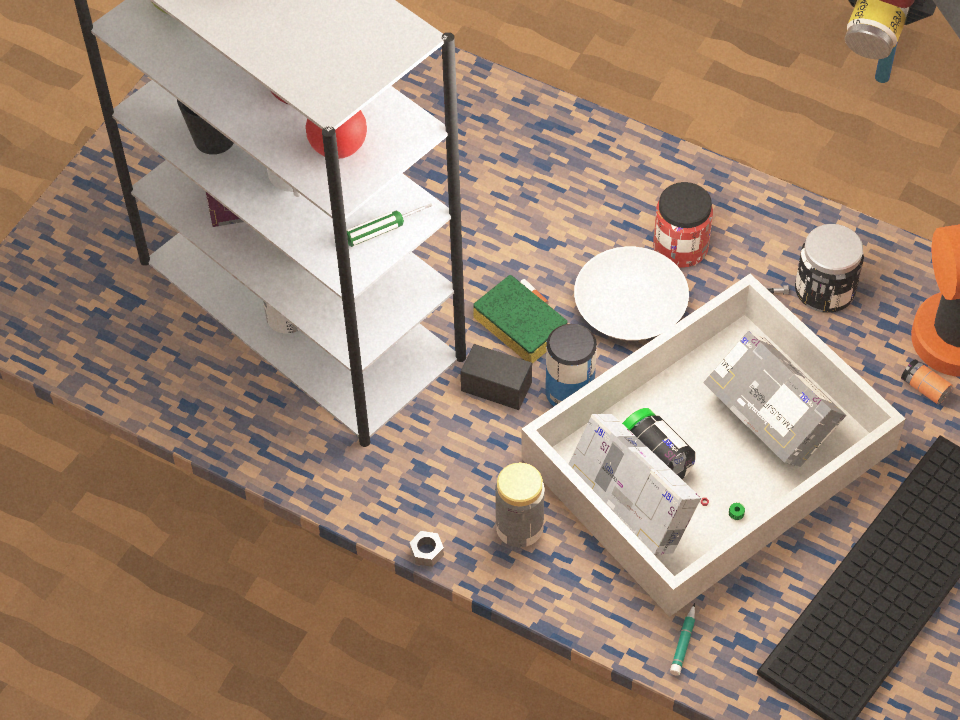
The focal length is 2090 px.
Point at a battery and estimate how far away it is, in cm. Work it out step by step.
Pixel: (926, 381)
Edges: (906, 367), (946, 395)
Size in the image = sqrt((946 - 906)^2 + (395 - 367)^2) = 49 px
True size ≈ 6.5 cm
Distance = focal length * true size / size in the image = 2090 * 6.5 / 49 = 277.2 cm
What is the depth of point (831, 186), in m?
3.86
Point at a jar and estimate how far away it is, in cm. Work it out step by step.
Pixel: (874, 28)
Edges: (849, 21), (899, 36)
Size in the image = sqrt((899 - 849)^2 + (36 - 21)^2) = 52 px
True size ≈ 7.3 cm
Distance = focal length * true size / size in the image = 2090 * 7.3 / 52 = 293.4 cm
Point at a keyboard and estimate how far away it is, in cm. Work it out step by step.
Pixel: (876, 595)
Edges: (849, 553), (930, 616)
Size in the image = sqrt((930 - 849)^2 + (616 - 553)^2) = 103 px
True size ≈ 12.9 cm
Distance = focal length * true size / size in the image = 2090 * 12.9 / 103 = 261.8 cm
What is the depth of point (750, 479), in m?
2.75
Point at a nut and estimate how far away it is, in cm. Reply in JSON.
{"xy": [425, 540], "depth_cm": 270.0}
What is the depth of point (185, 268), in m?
2.96
